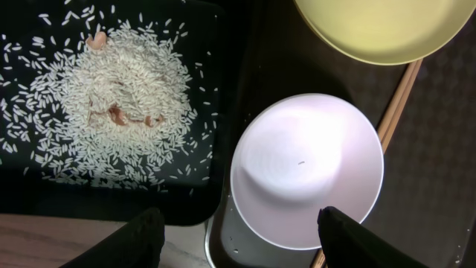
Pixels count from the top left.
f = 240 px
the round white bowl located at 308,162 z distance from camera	22.5 centimeters
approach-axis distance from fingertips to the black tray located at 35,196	7.3 centimeters
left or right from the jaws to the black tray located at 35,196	Left
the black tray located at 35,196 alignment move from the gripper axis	15.7 centimeters to the left, 5.2 centimeters down
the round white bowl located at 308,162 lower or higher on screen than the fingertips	Higher
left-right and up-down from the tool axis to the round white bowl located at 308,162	6.4 centimeters to the right, 5.0 centimeters down
